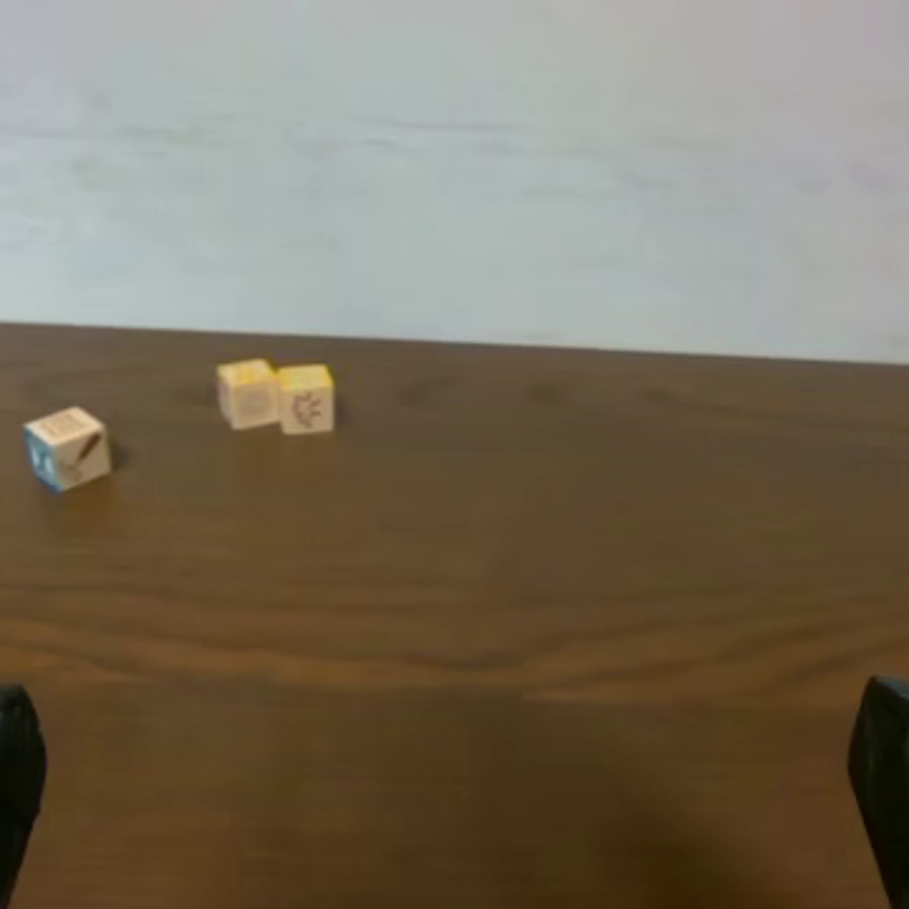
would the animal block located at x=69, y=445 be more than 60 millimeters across no
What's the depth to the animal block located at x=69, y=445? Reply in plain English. Estimated at 411 millimeters.
